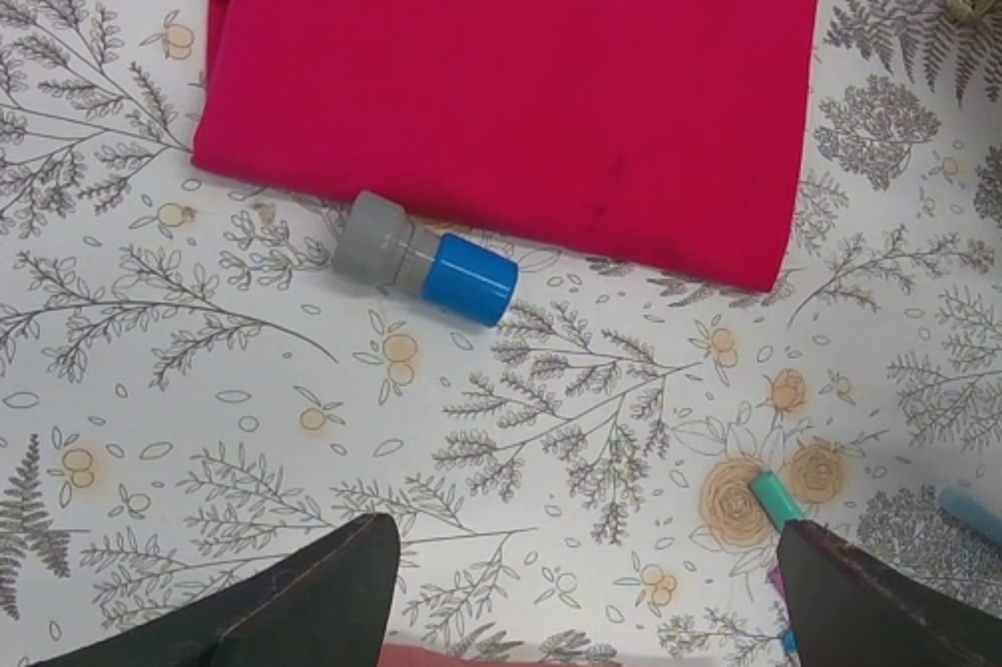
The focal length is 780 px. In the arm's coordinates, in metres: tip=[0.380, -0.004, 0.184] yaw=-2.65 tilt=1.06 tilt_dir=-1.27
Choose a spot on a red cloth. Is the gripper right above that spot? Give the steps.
Red cloth: pixel (606, 104)
Where the gripper would land: (458, 546)
Gap right in the picture ≈ 0.051 m
Gap up in the picture ≈ 0.182 m
Picture right, in the arm's axes = (cos(yaw), sin(yaw)) = (cos(-2.65), sin(-2.65)) = (-0.882, -0.472)
Picture up, in the arm's axes = (-sin(yaw), cos(yaw)) = (0.472, -0.882)
Move = gap right × picture right + gap up × picture up = 0.051 × (-0.882, -0.472) + 0.182 × (0.472, -0.882) = (0.041, -0.185) m
Goal = tip + move = (0.380, -0.004) + (0.041, -0.185) = (0.421, -0.189) m
Length of the move = √(0.041² + (-0.185)²) = 0.189 m
Lined up (within 0.02 m)? 0.189 ≥ 0.02, so no
